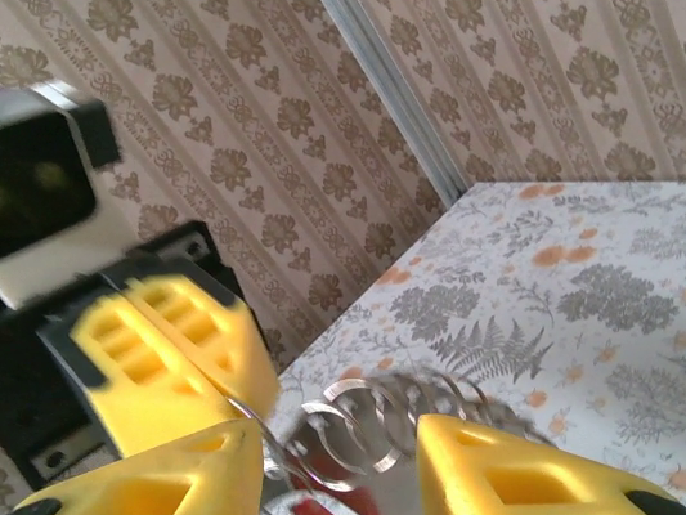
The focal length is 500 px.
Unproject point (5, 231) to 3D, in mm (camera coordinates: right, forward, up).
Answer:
(-104, 151, 8)

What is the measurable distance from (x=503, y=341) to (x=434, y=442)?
52.7 centimetres

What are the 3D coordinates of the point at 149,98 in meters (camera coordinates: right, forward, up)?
(-0.286, 0.732, 0.236)

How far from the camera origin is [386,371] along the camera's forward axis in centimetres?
65.4

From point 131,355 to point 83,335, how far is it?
0.064 ft

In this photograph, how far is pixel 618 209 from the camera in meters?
0.64

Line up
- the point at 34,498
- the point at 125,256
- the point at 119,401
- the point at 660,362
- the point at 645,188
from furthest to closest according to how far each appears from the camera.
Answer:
1. the point at 645,188
2. the point at 660,362
3. the point at 125,256
4. the point at 119,401
5. the point at 34,498

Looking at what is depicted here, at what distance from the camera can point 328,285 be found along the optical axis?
0.91 metres

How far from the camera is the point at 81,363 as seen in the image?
0.14 meters

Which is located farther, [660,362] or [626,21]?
[626,21]

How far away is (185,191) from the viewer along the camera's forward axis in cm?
77.2

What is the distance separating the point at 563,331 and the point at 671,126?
0.908 feet

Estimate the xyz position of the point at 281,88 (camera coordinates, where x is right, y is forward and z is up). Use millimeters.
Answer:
(-102, 821, 279)

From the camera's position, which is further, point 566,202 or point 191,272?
point 566,202

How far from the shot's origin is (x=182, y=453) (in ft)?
0.25

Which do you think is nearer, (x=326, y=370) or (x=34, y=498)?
(x=34, y=498)

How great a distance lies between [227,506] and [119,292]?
11.5 centimetres

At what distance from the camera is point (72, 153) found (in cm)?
15.8

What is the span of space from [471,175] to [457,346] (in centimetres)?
43.0

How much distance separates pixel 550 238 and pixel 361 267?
358 mm

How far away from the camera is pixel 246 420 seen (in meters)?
0.09

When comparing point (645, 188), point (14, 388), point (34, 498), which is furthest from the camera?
point (645, 188)

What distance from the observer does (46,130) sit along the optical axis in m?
0.15
